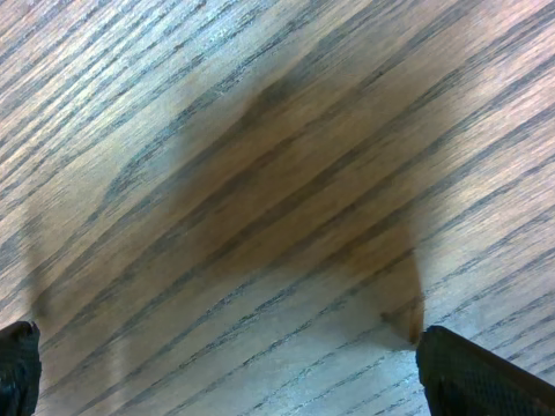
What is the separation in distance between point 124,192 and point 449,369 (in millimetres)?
86

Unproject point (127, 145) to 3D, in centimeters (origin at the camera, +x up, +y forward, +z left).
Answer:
(1.5, 8.8, 3.6)

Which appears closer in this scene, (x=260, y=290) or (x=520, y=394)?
(x=520, y=394)

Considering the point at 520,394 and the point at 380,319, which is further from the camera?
the point at 380,319

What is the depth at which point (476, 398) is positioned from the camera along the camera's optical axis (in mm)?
78

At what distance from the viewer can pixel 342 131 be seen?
89 mm

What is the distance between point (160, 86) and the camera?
0.277ft

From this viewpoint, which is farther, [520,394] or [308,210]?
[308,210]

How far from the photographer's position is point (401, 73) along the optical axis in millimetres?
86

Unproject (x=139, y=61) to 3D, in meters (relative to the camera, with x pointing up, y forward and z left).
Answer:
(0.034, 0.083, 0.032)

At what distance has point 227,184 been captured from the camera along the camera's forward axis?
9.1cm

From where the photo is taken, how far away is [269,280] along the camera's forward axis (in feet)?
0.320

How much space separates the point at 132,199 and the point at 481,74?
8.6 cm

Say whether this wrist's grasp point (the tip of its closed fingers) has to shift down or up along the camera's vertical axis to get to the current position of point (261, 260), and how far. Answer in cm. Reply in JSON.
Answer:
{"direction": "up", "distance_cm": 2.1}

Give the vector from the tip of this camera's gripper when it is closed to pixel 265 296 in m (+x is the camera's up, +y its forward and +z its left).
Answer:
(0.011, 0.004, -0.007)

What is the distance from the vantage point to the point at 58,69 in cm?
8.3

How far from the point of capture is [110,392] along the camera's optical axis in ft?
0.344

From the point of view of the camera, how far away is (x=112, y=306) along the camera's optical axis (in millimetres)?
98

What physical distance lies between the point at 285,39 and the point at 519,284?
83 mm

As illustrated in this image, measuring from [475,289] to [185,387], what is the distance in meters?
0.082

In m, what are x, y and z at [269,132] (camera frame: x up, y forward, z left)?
(0.018, 0.088, 0.002)

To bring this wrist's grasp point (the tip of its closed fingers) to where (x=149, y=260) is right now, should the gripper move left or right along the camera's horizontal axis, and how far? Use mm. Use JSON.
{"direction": "left", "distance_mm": 23}

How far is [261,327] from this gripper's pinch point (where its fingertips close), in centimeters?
0.9

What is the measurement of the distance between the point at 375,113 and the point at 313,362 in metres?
0.067

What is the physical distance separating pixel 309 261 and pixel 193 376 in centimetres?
4.7
